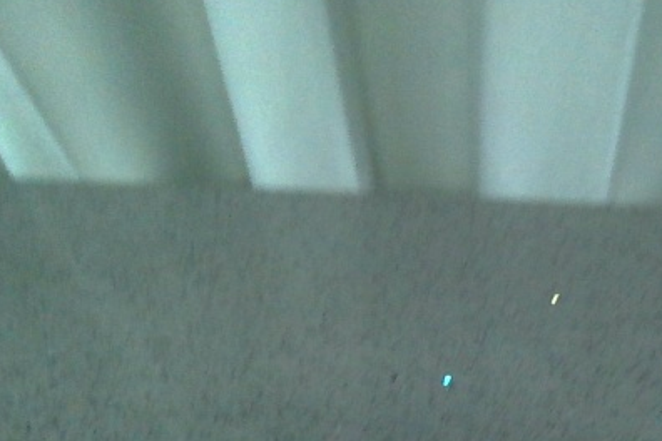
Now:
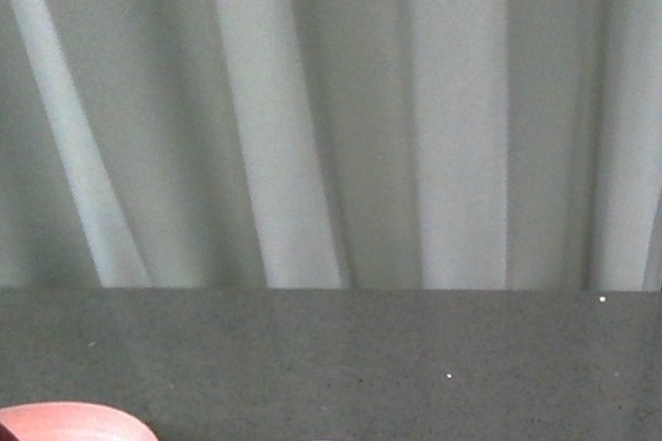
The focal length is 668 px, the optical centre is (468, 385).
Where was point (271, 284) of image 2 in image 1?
[255, 180]
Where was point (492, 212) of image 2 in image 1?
[605, 89]
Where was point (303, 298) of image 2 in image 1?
[302, 207]
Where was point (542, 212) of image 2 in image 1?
out of view
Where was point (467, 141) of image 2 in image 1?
out of view
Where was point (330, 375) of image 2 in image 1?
[345, 362]
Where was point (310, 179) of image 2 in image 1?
[308, 18]
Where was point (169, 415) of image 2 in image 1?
[92, 437]
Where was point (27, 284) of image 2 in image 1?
out of view
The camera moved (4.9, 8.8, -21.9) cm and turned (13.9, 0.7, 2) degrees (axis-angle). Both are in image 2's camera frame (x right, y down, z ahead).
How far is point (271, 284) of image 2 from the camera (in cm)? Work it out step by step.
Same point in image 1: (255, 180)
Lens distortion: small
With the camera's turn undone = (255, 180) rotated by (-13.9, -0.7, -2) degrees = (251, 355)
Disparity in y = 355 - 284 = 71 px
Pixels from centre = 355 - 385 = -30 px
Depth = (focal length × move down - pixels from centre × move ahead) / disparity = (668 × 8.8 - (-30) × (-21.9)) / 71 = (5878.4 - 657) / 71 = 5221.4 / 71 = 73.5 cm
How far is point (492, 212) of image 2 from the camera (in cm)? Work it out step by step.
Same point in image 1: (605, 89)
Lens distortion: small
With the camera's turn undone = (605, 89) rotated by (-13.9, -0.7, -2) degrees = (580, 264)
Disparity in x = 580 - 492 = 88 px
Pixels from centre = 580 - 468 = 112 px
Depth = (focal length × move right - pixels from centre × move ahead) / disparity = (668 × 4.9 - 112 × (-21.9)) / 88 = (3273.2 - (-2452.8)) / 88 = 5726 / 88 = 65.1 cm
